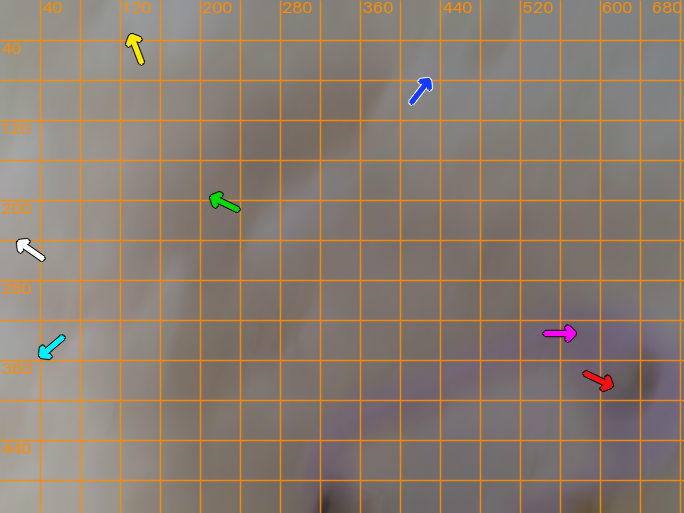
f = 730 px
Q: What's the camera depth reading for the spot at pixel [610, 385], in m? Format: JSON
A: {"estimate_m": 0.087}
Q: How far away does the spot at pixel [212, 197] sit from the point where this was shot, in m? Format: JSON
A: {"estimate_m": 0.093}
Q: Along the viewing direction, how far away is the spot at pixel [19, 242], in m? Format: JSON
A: {"estimate_m": 0.099}
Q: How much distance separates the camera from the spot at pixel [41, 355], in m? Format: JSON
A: {"estimate_m": 0.100}
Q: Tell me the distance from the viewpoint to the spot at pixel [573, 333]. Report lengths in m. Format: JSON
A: {"estimate_m": 0.087}
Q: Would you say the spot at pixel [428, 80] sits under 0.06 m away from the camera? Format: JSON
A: {"estimate": false}
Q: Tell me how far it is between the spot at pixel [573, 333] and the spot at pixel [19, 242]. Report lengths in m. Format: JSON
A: {"estimate_m": 0.073}
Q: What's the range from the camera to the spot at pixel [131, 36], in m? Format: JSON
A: {"estimate_m": 0.093}
